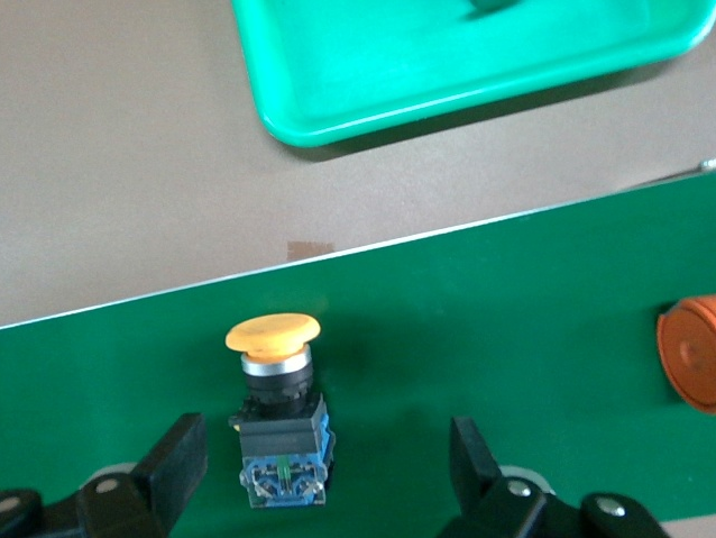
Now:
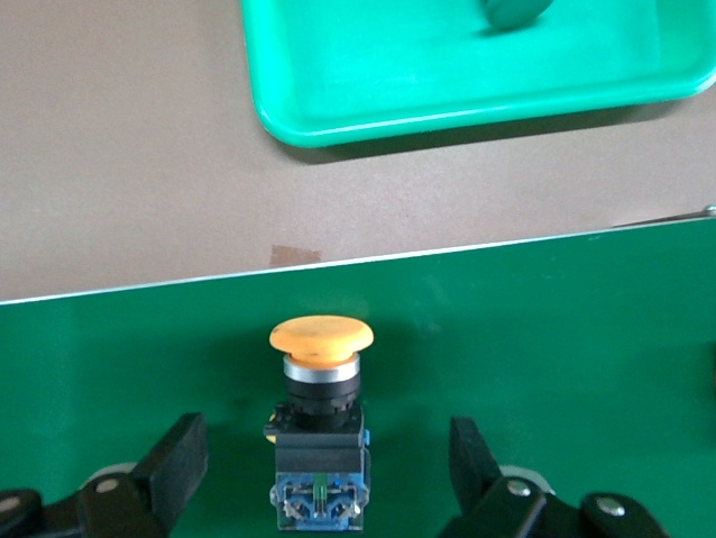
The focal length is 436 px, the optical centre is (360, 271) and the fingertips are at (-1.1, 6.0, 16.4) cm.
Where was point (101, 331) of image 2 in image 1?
[139, 334]
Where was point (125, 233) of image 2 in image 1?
[152, 244]
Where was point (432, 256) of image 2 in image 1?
[434, 237]
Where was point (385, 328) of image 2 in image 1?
[389, 313]
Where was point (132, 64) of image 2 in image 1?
[142, 86]
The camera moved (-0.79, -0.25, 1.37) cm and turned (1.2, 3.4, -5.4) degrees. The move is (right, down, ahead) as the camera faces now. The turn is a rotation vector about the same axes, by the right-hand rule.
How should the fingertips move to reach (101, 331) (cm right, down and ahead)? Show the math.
Same point in image 1: (139, 334)
Lens distortion: small
Without the rotation = (139, 334) rotated by (-1.2, -3.4, 5.4) degrees = (99, 322)
Shift in y = 322 - 331 = -9 px, too small to triangulate
Depth ≈ 18.6 cm
Right of the camera ≈ -11.2 cm
Down from the camera ≈ 2.6 cm
Offset = (right, down, depth) - fingertips = (-11.2, 2.6, 18.6) - (-1.1, 6.0, 16.4) = (-10.1, -3.4, 2.2) cm
Between the fingers? no
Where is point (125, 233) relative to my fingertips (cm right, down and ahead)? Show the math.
Same point in image 1: (152, 244)
Lens distortion: small
Without the rotation = (152, 244) rotated by (-1.2, -3.4, 5.4) degrees = (123, 231)
Shift in x = 123 - 125 = -2 px, too small to triangulate
Depth ≈ 25.6 cm
Right of the camera ≈ -14.0 cm
Down from the camera ≈ -2.3 cm
Offset = (right, down, depth) - fingertips = (-14.0, -2.3, 25.6) - (-1.1, 6.0, 16.4) = (-12.9, -8.3, 9.2) cm
Between the fingers? no
